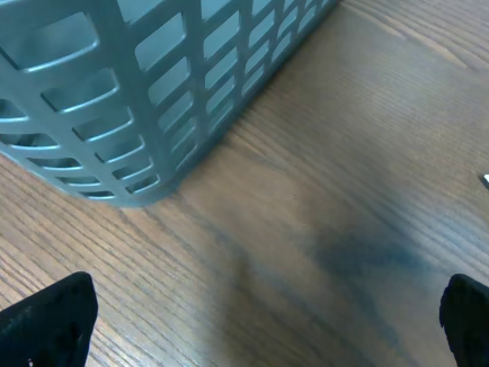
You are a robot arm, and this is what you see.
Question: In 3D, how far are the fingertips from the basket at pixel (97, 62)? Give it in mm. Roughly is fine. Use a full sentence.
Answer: The Euclidean distance from the gripper fingertips to the basket is 86 mm.

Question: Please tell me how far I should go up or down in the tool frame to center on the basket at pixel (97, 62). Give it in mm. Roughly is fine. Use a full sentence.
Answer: For the arm to point straight at the basket at pixel (97, 62), its up/down shift in the end effector's frame is 51 mm up.

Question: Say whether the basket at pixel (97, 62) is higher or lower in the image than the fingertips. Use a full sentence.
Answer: In the image, the basket at pixel (97, 62) appears higher than the fingertips.

